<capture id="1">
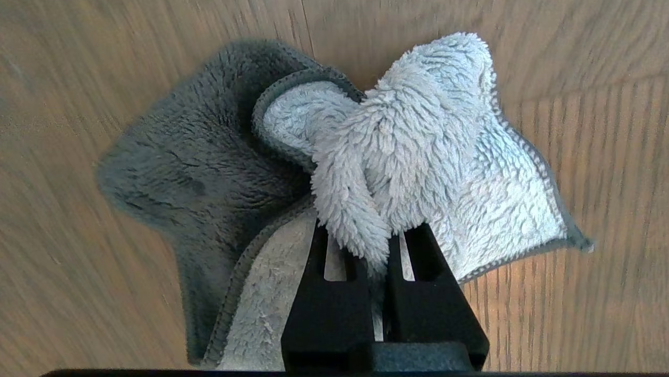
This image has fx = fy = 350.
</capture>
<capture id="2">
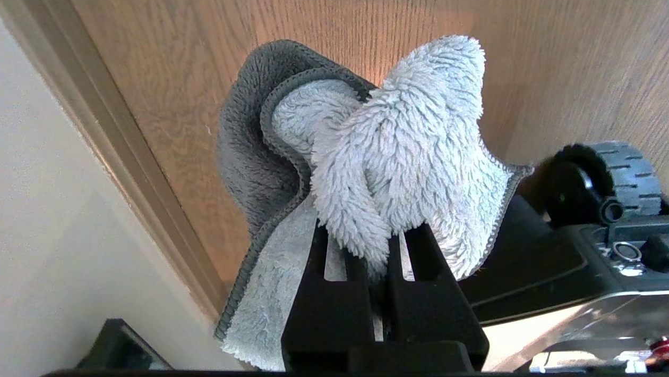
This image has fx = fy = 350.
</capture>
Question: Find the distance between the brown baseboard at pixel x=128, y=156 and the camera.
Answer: Looks like 424 mm.

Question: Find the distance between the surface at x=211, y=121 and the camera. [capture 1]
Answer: The depth is 130 mm.

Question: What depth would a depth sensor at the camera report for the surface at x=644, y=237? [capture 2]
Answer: I'd estimate 345 mm.

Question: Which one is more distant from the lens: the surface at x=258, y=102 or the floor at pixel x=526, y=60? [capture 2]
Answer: the floor at pixel x=526, y=60

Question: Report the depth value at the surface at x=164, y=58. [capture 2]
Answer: Roughly 392 mm.

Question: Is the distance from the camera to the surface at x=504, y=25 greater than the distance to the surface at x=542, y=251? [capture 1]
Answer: Nope.

